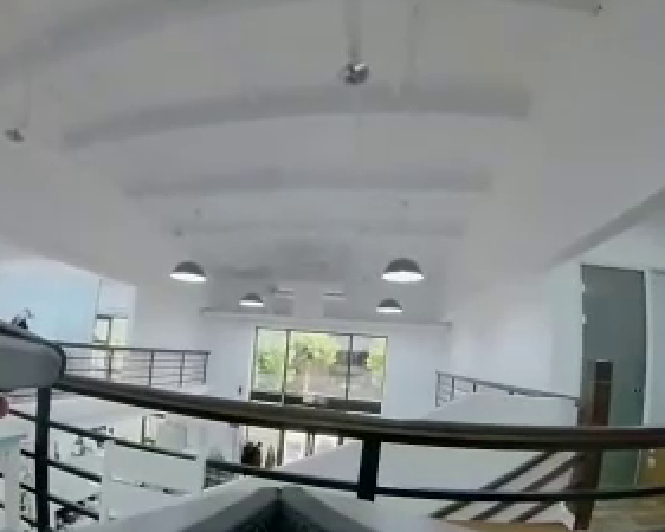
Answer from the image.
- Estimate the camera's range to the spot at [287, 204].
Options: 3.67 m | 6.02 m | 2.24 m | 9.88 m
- 6.02 m
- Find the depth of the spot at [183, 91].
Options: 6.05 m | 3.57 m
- 3.57 m
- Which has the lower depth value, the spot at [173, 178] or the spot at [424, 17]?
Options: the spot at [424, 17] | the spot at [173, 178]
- the spot at [424, 17]
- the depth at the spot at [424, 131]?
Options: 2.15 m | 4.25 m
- 4.25 m
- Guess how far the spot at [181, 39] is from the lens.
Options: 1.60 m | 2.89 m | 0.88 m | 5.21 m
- 2.89 m
